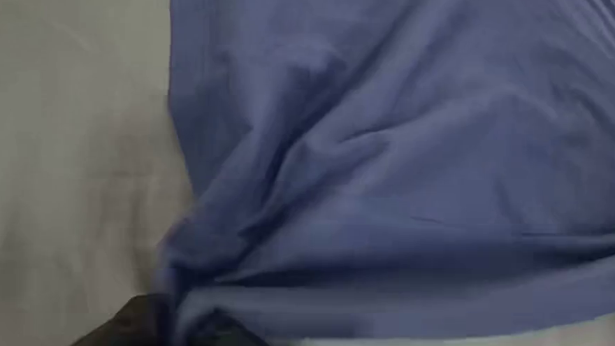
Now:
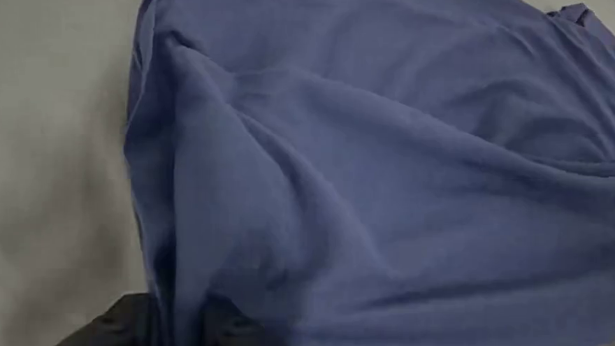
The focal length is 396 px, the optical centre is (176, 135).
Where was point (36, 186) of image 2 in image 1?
out of view
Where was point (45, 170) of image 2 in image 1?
out of view
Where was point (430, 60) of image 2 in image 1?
out of view
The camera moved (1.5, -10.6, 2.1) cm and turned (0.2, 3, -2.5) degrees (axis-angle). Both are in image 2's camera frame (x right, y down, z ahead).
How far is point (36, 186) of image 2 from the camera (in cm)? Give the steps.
Same point in image 1: out of view, so can't triangulate
Depth by eye: about 17.2 cm
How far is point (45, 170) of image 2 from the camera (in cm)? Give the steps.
Same point in image 1: out of view, so can't triangulate
Depth by eye: about 17.6 cm
